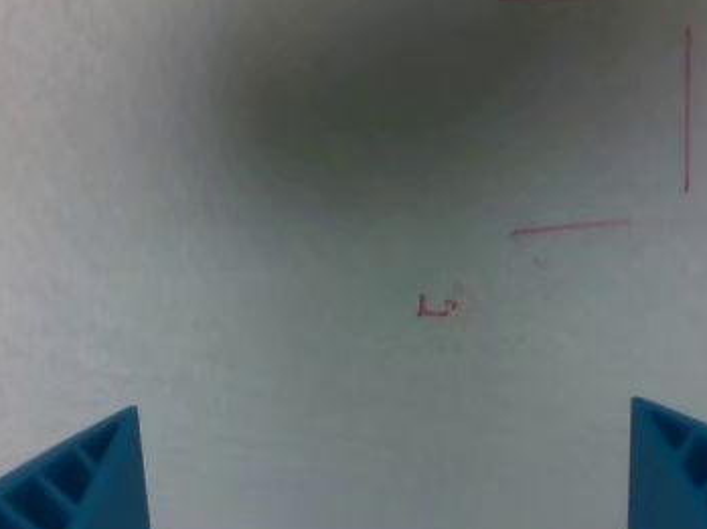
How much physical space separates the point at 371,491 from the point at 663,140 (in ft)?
0.451

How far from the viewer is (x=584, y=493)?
1.243 ft

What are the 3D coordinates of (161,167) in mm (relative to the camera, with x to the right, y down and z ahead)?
(-53, -26, 338)

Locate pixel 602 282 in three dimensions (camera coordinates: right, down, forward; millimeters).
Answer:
(72, 5, 352)

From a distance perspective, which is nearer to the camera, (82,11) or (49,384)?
(82,11)

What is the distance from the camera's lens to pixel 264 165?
338 millimetres

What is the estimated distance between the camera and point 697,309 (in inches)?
13.96

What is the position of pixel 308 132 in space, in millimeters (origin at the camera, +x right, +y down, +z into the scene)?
(-12, -36, 335)

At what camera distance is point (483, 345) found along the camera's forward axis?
359 mm

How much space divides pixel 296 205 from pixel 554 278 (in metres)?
0.077

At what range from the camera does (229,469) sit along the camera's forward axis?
0.375 m

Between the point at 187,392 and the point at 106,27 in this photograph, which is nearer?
the point at 106,27

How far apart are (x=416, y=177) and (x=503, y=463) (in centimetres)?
9.7

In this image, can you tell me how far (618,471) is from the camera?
0.375 metres

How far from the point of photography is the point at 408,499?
379 mm

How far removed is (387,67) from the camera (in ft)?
1.076

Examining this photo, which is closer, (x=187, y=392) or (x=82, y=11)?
(x=82, y=11)

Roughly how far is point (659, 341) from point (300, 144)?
120mm

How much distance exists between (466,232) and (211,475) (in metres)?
0.111

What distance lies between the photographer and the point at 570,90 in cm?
33.0
